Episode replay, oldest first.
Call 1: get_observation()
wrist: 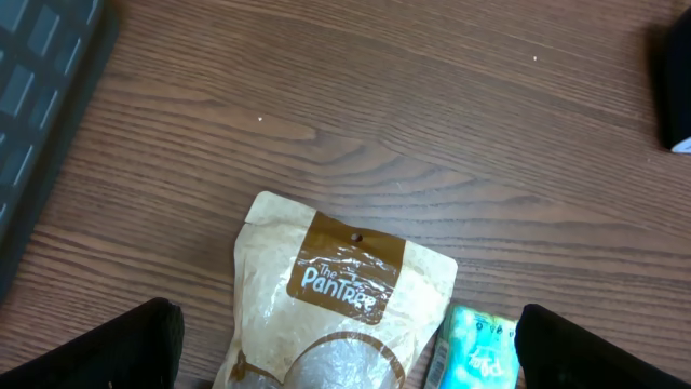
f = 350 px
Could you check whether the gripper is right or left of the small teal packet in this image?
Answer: Left.
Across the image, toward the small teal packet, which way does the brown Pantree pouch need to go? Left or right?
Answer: Right.
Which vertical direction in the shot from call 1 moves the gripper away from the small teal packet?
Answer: Up.
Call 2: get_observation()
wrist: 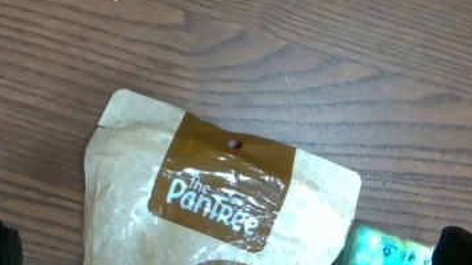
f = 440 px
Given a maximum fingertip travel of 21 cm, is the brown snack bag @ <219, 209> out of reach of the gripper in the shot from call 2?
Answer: No.
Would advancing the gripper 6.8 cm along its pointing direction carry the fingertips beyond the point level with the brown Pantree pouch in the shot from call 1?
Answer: No.
